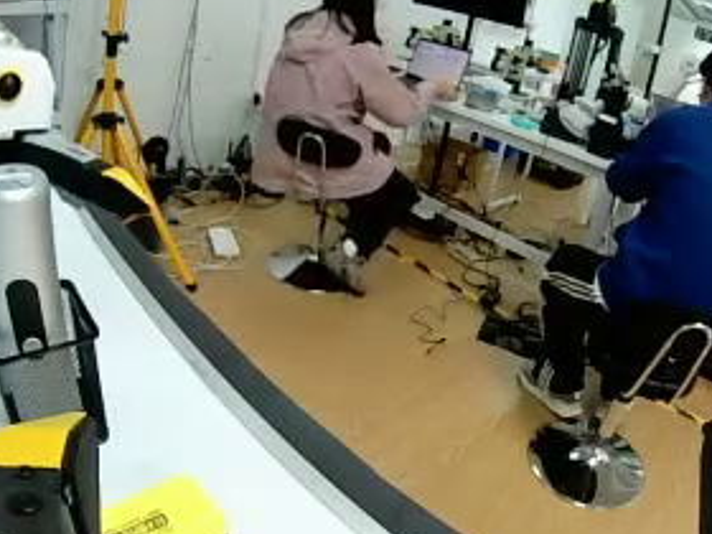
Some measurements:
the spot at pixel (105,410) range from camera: 37.7 cm
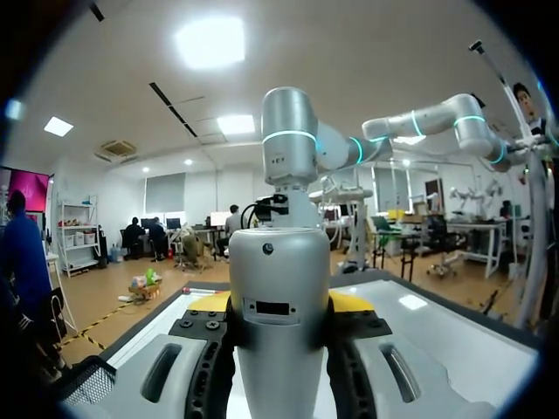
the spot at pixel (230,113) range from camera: 251.1 cm
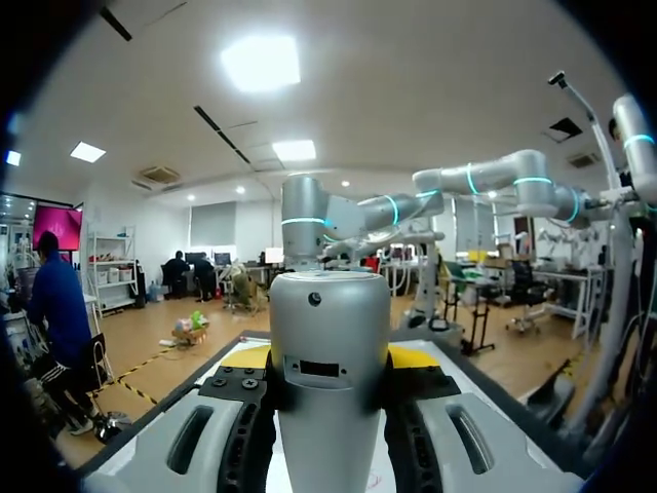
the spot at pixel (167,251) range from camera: 428.6 cm
